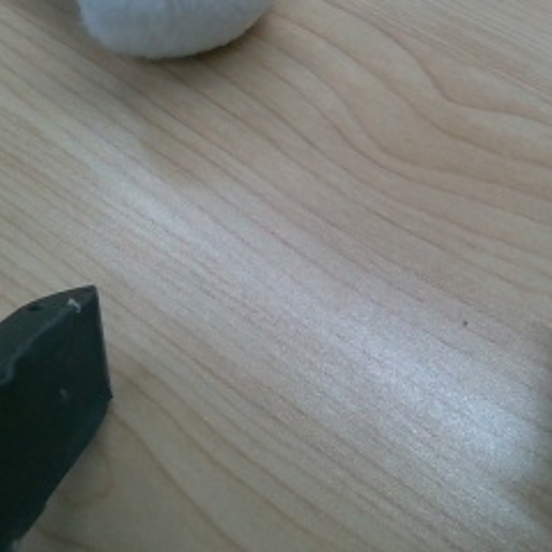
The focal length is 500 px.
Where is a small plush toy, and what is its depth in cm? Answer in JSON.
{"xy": [155, 28], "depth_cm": 11.9}
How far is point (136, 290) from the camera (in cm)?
10.8
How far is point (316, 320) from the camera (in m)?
0.105
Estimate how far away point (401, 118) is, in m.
0.129
